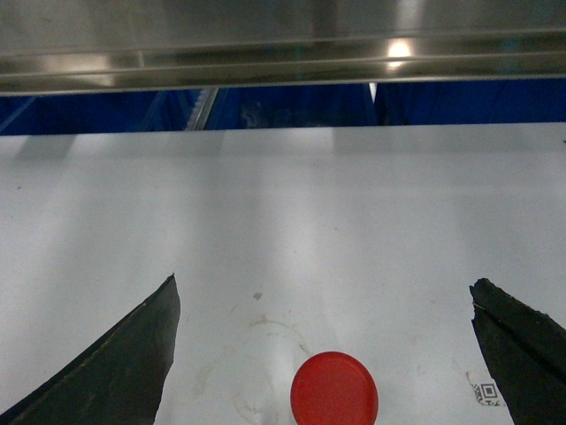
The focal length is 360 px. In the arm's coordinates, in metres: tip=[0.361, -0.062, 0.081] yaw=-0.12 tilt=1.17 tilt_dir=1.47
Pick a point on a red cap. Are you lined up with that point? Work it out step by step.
Red cap: at (334, 388)
Going straight down, the gripper lands at: (321, 367)
Offset right in the image: about 0.005 m
Offset up in the image: about -0.008 m
Image right, in the arm's axes = (cos(yaw), sin(yaw)) = (cos(-0.12), sin(-0.12)) = (0.993, -0.120)
Image up, in the arm's axes = (-sin(yaw), cos(yaw)) = (0.120, 0.993)
Move = offset right * image right + offset up * image up = 0.005 * (0.993, -0.120) + (-0.008) * (0.120, 0.993) = (0.004, -0.009) m
New position = tip + move = (0.361, -0.062) + (0.004, -0.009) = (0.365, -0.071) m
Distance to move = sqrt(0.004^2 + (-0.009)^2) = 0.010 m
Lined up (within 0.02 m)? 0.010 < 0.02, so yes
